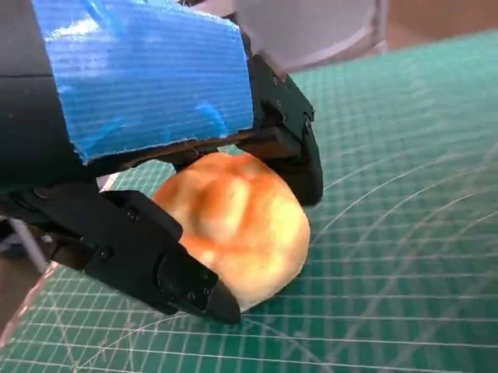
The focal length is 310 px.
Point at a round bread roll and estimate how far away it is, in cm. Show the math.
Position in the image: (234, 225)
Edge pixels: (194, 162), (288, 283)
Size in the image = sqrt((288 - 194)^2 + (283 - 162)^2) = 153 px
Real size: about 7.0 cm
Depth = focal length * real size / size in the image = 310 * 7.0 / 153 = 14.2 cm
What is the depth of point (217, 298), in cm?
11.5
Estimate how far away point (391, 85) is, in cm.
25.5
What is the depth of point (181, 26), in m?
0.068
